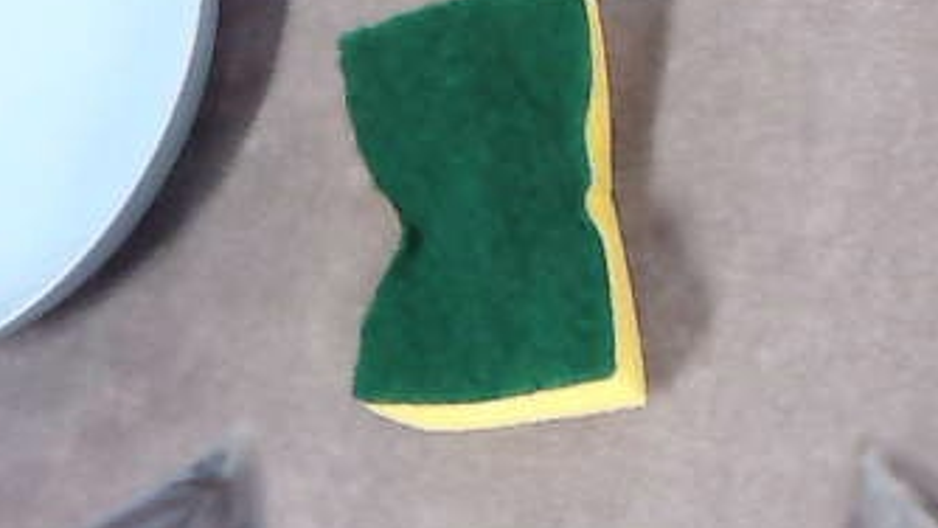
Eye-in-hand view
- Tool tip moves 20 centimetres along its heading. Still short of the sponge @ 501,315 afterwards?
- no
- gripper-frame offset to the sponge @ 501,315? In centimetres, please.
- left: 1.2 centimetres, down: 4.9 centimetres, forward: 14.2 centimetres
